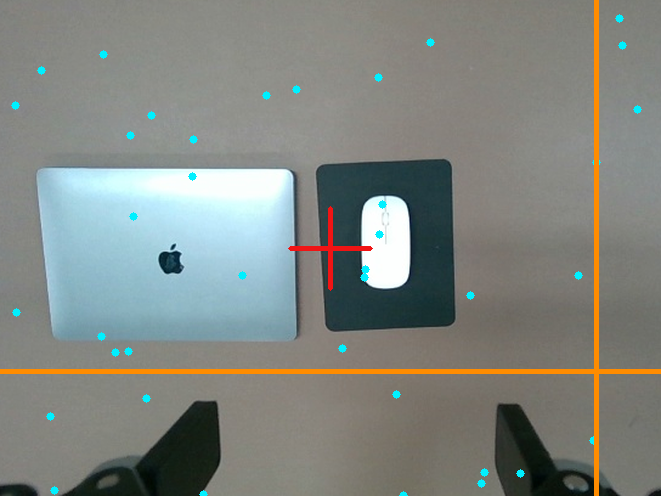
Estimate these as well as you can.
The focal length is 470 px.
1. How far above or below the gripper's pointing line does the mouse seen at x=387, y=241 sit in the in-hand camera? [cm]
up: 3.7
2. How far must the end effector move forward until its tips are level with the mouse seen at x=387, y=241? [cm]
40.5
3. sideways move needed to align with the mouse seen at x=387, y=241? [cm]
right: 1.0
